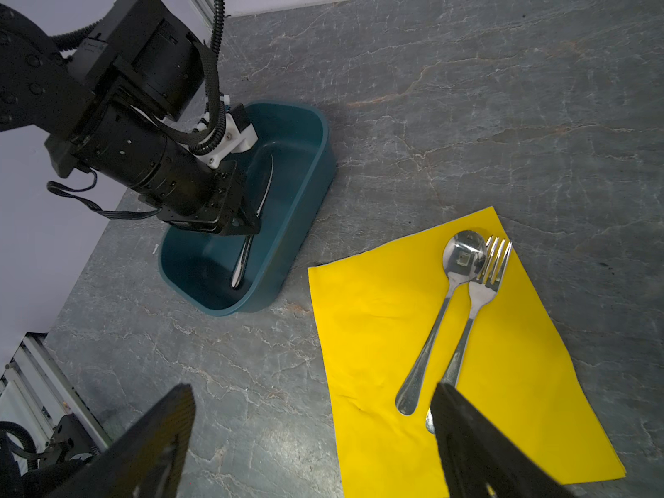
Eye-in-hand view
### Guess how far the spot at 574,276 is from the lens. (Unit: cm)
roughly 24.8 cm

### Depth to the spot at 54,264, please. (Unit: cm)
roughly 48.2 cm

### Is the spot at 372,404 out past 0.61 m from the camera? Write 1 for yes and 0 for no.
0

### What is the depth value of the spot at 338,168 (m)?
roughly 0.361 m

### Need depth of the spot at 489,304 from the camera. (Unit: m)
roughly 0.259 m

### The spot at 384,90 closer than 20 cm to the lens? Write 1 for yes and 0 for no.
0

